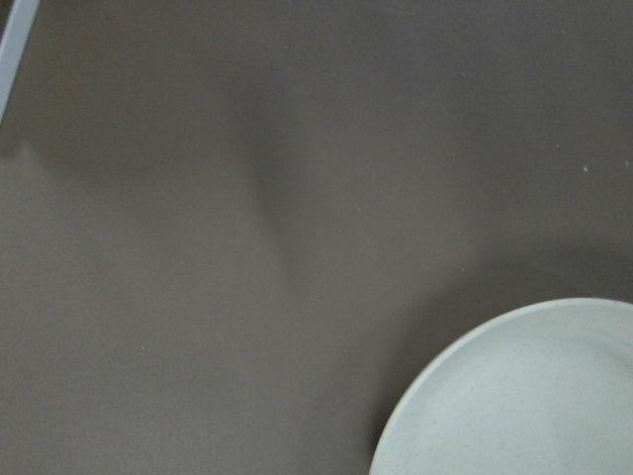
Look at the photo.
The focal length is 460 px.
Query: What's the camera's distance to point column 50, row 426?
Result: 216 millimetres.
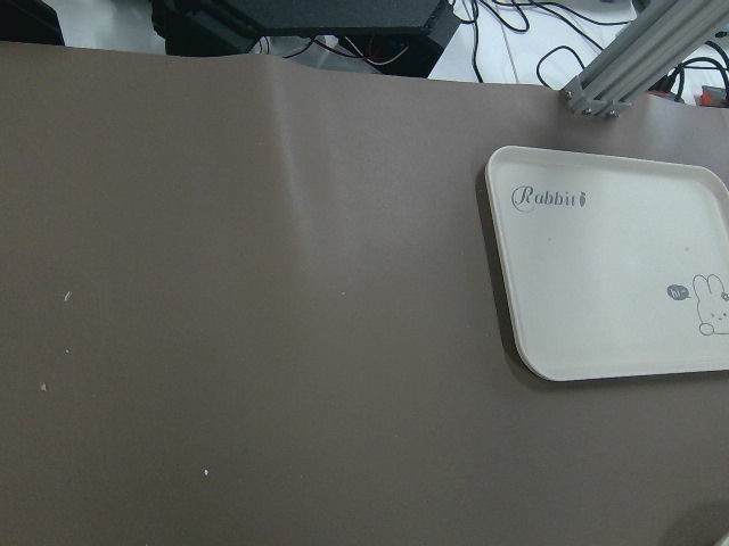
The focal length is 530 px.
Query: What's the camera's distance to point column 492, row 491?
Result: 401 millimetres.
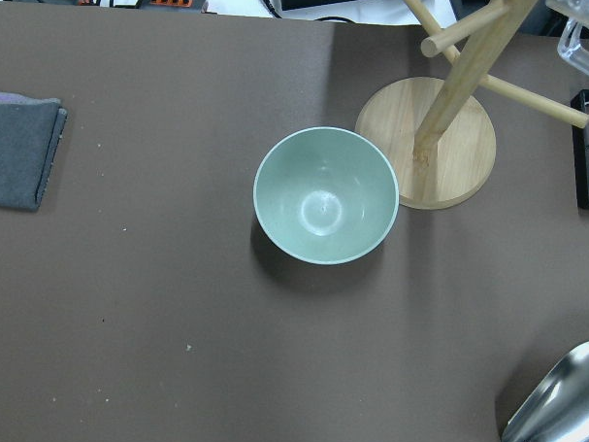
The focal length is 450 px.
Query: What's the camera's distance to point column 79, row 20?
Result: 536 millimetres.
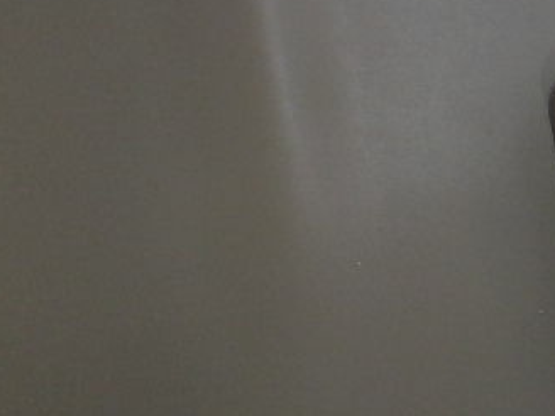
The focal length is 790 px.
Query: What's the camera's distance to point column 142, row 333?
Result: 391 millimetres.
